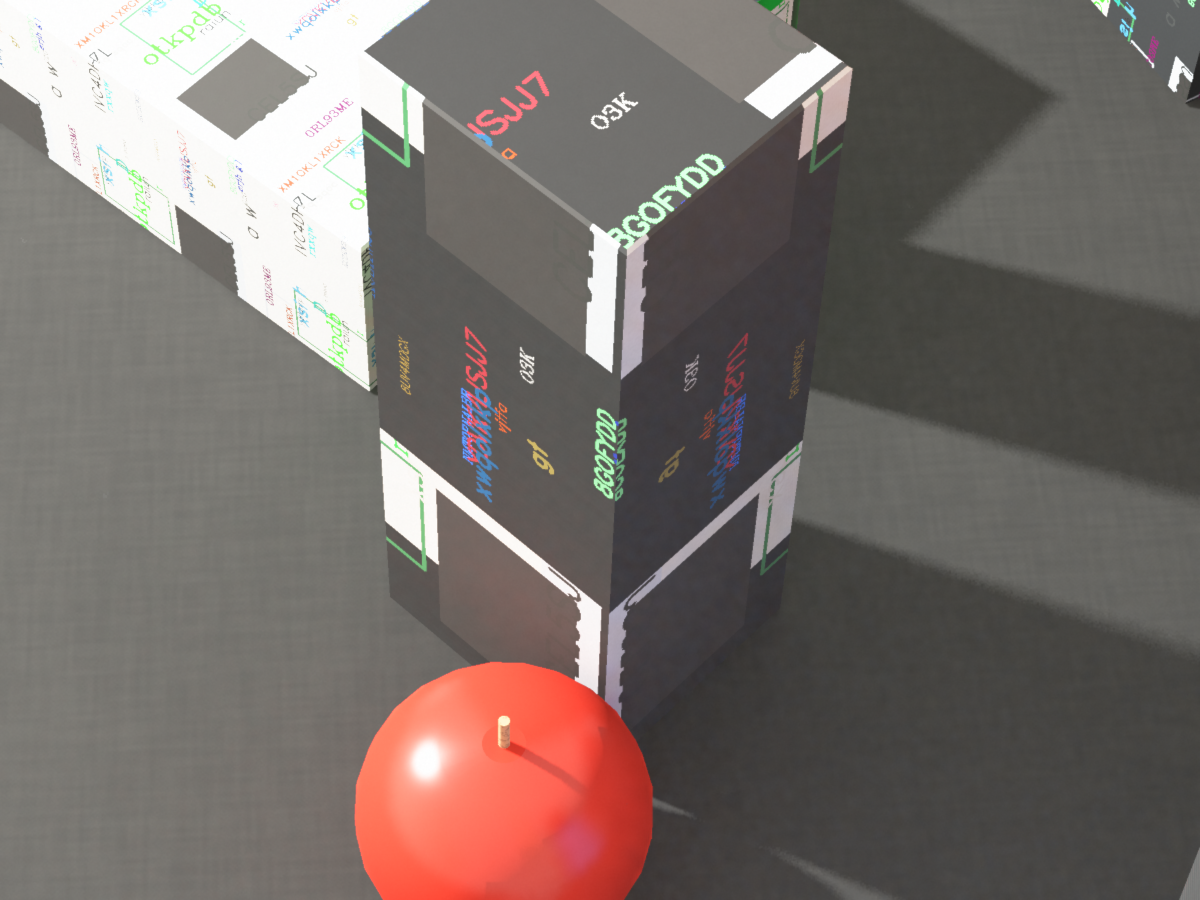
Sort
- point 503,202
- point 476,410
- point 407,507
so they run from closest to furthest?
1. point 503,202
2. point 476,410
3. point 407,507

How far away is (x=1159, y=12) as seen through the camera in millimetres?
879

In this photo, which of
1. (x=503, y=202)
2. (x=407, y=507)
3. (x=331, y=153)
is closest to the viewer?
(x=503, y=202)

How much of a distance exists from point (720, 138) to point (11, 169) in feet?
1.033

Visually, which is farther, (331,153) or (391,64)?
(331,153)

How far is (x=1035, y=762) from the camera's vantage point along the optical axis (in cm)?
76.8

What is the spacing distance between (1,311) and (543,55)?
26.5cm

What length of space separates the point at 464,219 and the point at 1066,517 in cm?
23.7

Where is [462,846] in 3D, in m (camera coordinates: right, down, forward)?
(-0.030, 0.087, 0.689)

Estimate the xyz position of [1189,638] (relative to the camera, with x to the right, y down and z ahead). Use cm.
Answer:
(14.7, 4.7, 78.9)

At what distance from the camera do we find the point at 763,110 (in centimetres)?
61.5

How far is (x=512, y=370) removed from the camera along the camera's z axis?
0.660m

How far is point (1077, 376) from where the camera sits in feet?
2.736

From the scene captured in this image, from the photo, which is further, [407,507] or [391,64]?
[407,507]

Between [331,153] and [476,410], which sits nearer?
[476,410]

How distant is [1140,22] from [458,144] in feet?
1.097

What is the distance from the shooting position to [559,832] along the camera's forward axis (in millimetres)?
690

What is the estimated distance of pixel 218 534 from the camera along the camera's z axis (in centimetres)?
79.9

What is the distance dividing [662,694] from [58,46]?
0.232 m

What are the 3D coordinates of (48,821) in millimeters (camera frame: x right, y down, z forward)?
(-132, 89, 752)

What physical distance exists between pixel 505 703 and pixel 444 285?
0.334 ft

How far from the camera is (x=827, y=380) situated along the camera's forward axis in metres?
0.831

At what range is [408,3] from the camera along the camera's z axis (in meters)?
0.823
